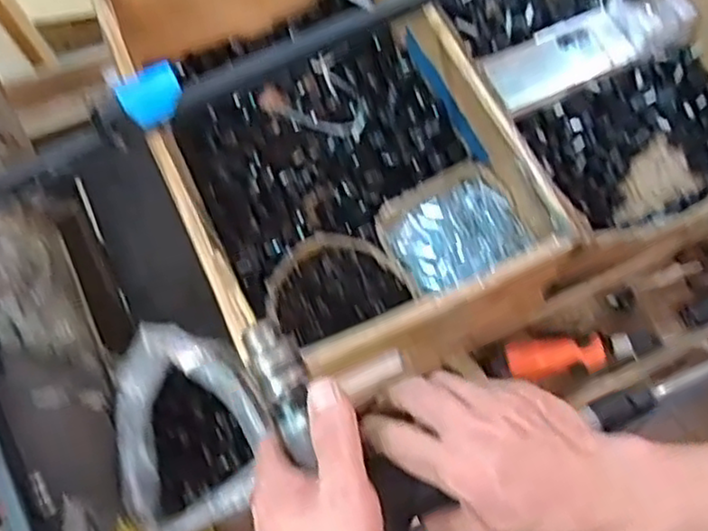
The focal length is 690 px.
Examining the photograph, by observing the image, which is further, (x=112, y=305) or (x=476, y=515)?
(x=112, y=305)

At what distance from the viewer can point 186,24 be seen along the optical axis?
2.951 ft

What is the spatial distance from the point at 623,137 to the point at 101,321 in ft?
2.37

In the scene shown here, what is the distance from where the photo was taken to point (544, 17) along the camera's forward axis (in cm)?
96.1

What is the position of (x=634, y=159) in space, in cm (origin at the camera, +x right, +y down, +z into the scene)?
(37.3, -14.1, 87.2)

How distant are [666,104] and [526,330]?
1.175 feet

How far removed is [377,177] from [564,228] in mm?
272

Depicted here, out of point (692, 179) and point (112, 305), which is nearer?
point (692, 179)

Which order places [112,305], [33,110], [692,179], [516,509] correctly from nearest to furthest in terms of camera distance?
[516,509], [692,179], [112,305], [33,110]

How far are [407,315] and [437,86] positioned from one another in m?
0.35

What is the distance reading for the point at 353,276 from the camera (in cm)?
77.2

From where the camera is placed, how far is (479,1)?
0.99m

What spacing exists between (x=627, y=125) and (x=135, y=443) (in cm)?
69.3

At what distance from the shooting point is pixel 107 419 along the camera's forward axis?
65.5 centimetres

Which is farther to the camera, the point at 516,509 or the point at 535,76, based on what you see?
the point at 535,76

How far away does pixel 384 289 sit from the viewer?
75.6 centimetres

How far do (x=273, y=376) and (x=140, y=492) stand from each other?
27.8 cm

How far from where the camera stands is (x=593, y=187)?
0.85m

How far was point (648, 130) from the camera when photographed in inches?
34.51

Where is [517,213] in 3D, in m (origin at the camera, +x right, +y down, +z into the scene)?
(0.191, -0.060, 0.777)

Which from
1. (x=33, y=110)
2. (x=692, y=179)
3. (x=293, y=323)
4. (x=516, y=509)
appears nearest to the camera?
(x=516, y=509)

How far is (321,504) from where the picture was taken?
38.5 cm

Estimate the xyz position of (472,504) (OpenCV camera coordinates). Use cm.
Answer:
(6.9, 13.6, 38.7)
